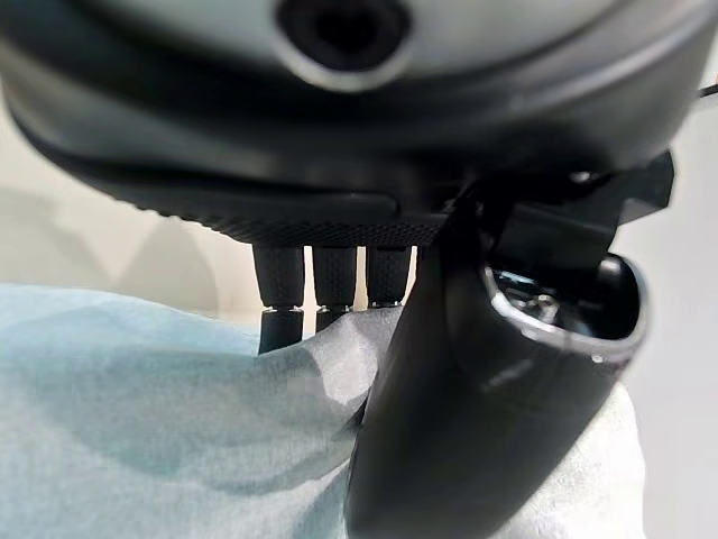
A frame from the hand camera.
depth of pixel [495, 339]
Tell me briefly. Answer: That's 2.6 in.
Going by depth from the camera, is pixel [541, 483] the nearer one relative to pixel [475, 32]? Answer: no
Please verify whether the lens is less than 9 in from pixel [62, 368]. Answer: yes
Looking at this photo, what's the depth of pixel [17, 411]? Tell me briefly. Answer: Estimated at 4.3 in.
distance camera pixel [329, 272]
Tell me briefly. Answer: Somewhere near 4.7 in.
Pixel [204, 465] is how far from the camera? Tell me briefly. Answer: The depth is 4.1 in.
Length of the straight line joining pixel [62, 368] and pixel [495, 339]? Tell me briefly. Answer: Roughly 5.7 in in a straight line.
How much distance lies between pixel [17, 411] and pixel [541, 483], point to point? Tell me briefly. Answer: The distance is about 6.3 in.
